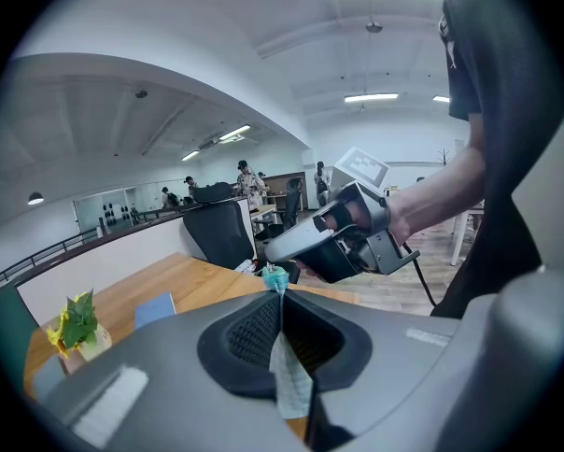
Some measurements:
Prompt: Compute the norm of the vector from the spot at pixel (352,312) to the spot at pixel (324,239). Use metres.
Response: 0.09

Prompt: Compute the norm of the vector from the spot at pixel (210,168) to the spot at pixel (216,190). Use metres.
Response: 5.50

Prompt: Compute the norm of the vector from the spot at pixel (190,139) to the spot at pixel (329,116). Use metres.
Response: 4.74

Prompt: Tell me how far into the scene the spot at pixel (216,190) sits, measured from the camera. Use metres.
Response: 0.96

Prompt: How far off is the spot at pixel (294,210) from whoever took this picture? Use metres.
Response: 1.70

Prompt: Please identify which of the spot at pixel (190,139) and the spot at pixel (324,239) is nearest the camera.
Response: spot at pixel (324,239)

